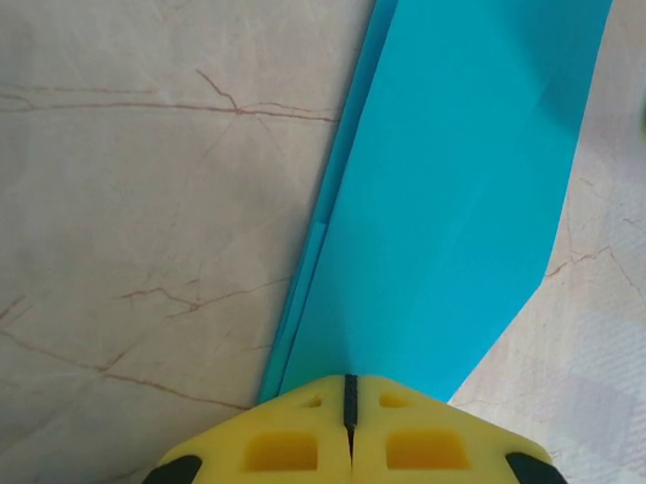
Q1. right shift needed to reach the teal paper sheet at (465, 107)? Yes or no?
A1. yes

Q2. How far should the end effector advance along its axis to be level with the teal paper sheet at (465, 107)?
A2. ~3.5 cm

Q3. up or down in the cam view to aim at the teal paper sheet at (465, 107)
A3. up

